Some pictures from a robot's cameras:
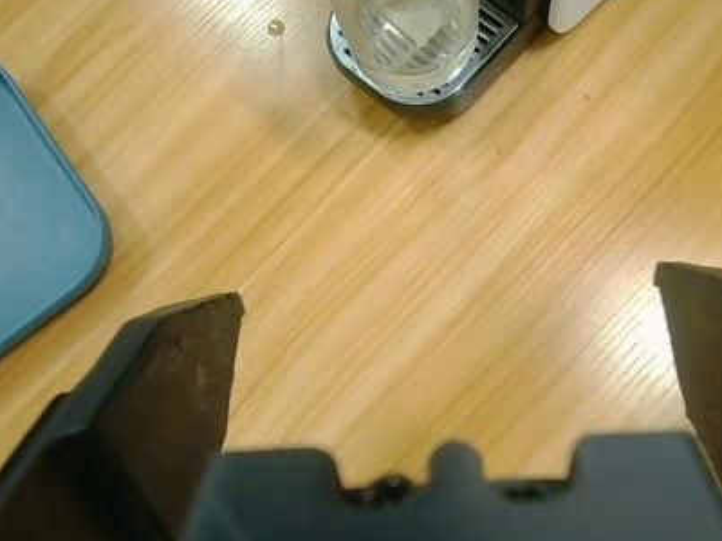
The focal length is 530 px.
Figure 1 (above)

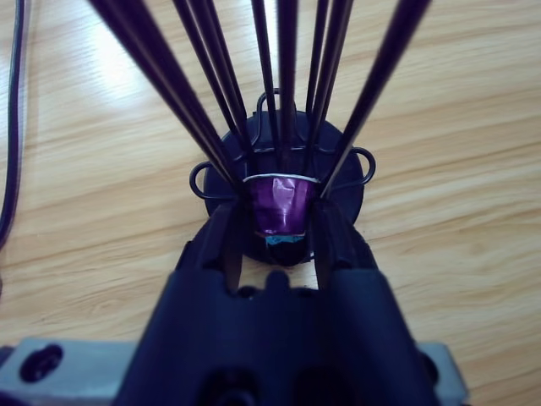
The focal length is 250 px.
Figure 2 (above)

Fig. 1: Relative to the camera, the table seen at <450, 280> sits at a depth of twenty-seven centimetres.
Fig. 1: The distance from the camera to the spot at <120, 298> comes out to thirty centimetres.
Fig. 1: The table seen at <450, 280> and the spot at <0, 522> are twenty-two centimetres apart.
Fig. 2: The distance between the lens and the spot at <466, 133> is eighteen centimetres.
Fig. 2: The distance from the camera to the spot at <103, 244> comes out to eighteen centimetres.
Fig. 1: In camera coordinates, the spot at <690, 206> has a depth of twenty-six centimetres.
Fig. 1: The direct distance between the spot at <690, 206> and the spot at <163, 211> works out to twenty-eight centimetres.
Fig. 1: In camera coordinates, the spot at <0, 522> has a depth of seven centimetres.
